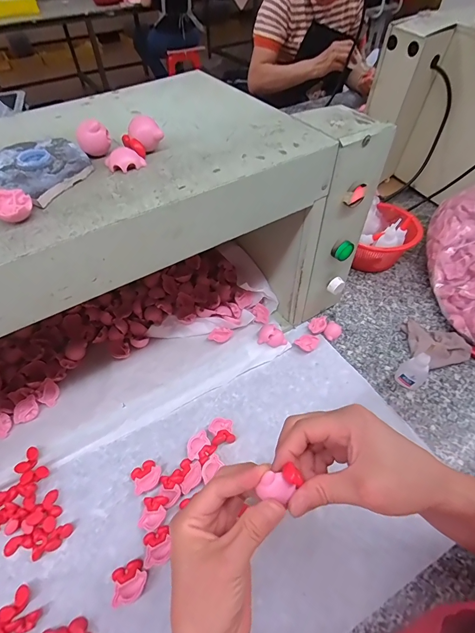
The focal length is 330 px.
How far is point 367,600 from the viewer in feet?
1.054

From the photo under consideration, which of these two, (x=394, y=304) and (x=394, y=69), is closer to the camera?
(x=394, y=304)

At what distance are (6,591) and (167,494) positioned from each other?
18.5 cm

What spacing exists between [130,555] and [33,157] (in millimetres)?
413

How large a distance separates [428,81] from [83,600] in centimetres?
98.4

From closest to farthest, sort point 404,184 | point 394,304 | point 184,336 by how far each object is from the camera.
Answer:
1. point 184,336
2. point 394,304
3. point 404,184

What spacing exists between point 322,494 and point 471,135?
795 millimetres

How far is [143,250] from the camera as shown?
28.9 cm

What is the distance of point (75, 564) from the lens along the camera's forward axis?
34.1cm

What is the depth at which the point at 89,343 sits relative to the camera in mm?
501

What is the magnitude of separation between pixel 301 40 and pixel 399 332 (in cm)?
111.8

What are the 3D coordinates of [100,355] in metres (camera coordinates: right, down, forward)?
(-0.207, 0.060, 0.488)

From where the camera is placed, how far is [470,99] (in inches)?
25.74

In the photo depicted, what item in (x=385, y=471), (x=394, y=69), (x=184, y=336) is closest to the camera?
(x=385, y=471)

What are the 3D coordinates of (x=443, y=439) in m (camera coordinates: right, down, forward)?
(0.268, 0.162, 0.429)

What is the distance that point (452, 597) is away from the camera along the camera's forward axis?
0.323 meters

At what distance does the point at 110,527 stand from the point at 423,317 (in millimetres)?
557

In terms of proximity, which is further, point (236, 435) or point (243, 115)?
point (236, 435)

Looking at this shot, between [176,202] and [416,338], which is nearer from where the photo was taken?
[176,202]

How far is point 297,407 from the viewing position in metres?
0.460

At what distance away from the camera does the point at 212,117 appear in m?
0.374

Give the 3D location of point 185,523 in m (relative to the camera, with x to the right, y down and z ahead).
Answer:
(-0.037, 0.147, 0.225)

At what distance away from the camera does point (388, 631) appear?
12.07 inches
